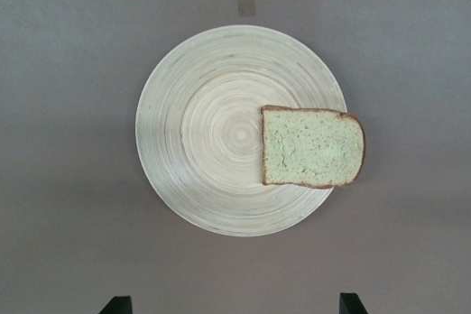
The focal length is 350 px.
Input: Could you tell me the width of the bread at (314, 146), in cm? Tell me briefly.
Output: The width of the bread at (314, 146) is 14.0 cm.
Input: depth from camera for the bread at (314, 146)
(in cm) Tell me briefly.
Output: From where the picture was taken, the bread at (314, 146) is about 48.1 cm away.
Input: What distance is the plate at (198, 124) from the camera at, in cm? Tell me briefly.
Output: The camera sees the plate at (198, 124) at a depth of 51.9 cm.
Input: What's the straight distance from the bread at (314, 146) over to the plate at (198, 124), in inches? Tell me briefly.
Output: Going straight from the bread at (314, 146) to the plate at (198, 124) covers 6.9 in.
